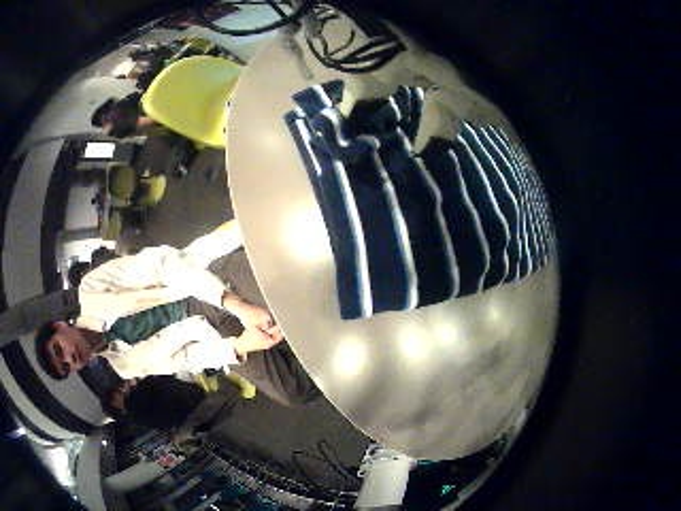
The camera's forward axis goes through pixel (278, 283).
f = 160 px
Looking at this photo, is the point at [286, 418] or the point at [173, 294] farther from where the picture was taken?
The point at [286, 418]
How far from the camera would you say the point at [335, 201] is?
9.5 cm
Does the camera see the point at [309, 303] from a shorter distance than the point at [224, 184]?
Yes
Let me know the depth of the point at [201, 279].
42.6 cm
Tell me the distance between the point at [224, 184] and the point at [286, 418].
215.4 cm
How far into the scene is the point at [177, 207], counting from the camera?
152.4 cm
